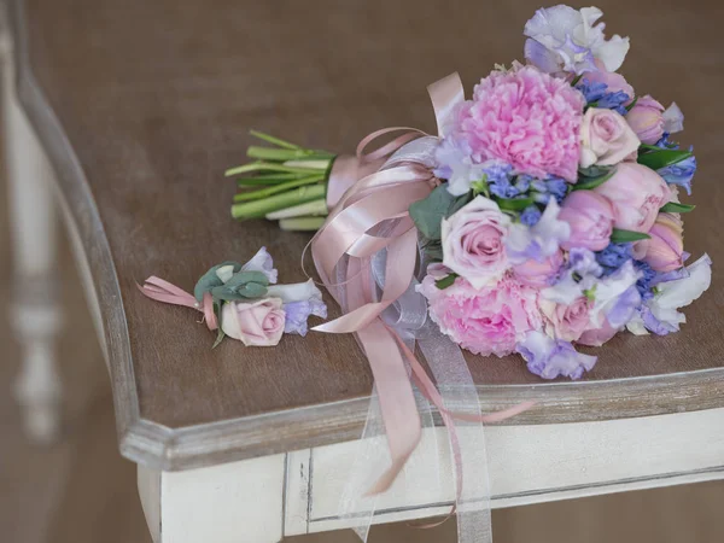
The estimated length of the purple flower at x=572, y=41 is 8 cm.
Measured across, the pink peony at x=525, y=122 comes to 9 cm.
The bundle of stems measures 7 cm across.
